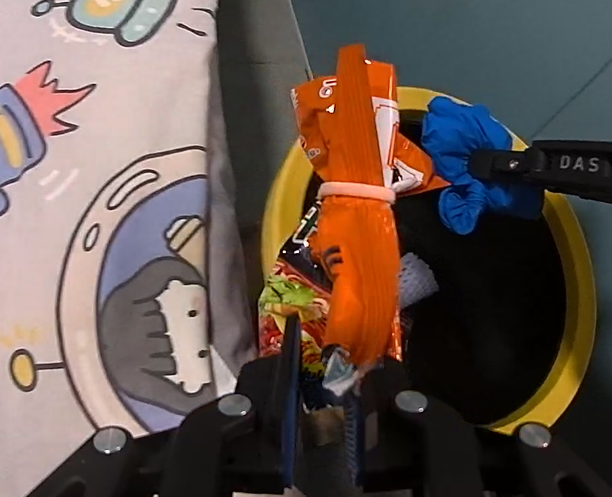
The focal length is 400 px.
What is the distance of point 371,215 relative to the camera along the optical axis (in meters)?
0.124

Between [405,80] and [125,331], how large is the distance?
59.2 centimetres

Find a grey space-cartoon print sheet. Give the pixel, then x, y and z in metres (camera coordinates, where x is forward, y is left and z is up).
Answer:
(9, 149), at (0.257, 0.243, 0.076)

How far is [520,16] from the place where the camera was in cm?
37.3

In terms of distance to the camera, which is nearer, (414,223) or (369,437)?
(369,437)

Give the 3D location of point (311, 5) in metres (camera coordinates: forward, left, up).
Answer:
(0.976, -0.011, 0.673)

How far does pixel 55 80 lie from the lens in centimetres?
28.8

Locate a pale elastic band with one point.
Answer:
[357,191]

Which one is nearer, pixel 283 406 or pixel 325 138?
pixel 283 406

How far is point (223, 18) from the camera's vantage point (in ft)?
3.384

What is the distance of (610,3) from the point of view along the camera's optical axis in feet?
0.838

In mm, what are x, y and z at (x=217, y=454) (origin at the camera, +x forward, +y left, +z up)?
(64, 16, -37)

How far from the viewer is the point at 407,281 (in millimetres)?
430

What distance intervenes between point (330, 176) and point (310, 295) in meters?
0.044

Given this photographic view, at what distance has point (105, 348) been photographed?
0.744 ft

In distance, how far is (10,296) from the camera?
21.9cm

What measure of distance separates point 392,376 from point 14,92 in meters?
0.379

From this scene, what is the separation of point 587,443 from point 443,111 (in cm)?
40.2

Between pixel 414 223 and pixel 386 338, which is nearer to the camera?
pixel 386 338
